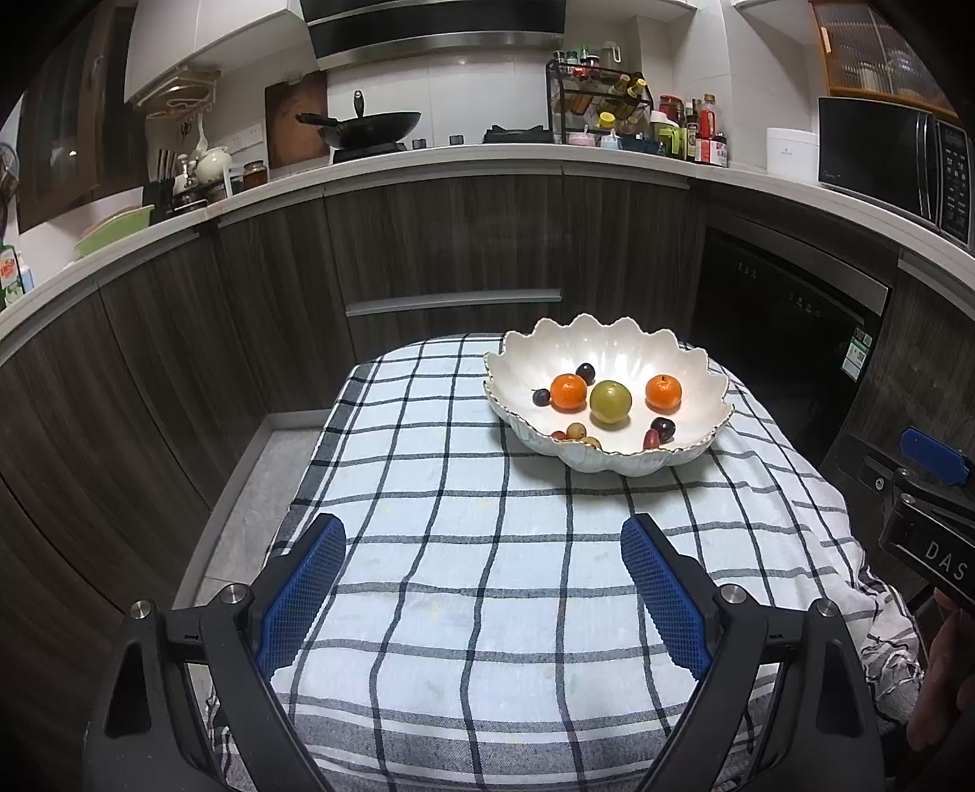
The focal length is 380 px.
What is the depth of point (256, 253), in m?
0.814
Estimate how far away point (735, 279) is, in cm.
70.4
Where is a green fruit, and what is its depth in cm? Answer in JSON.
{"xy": [610, 403], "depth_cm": 38.3}
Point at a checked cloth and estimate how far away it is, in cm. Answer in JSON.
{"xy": [482, 644], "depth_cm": 22.8}
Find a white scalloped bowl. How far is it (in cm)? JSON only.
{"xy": [627, 356], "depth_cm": 48.4}
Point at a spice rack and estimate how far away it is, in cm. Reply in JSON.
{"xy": [567, 119], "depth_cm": 99.6}
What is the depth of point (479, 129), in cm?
108.5
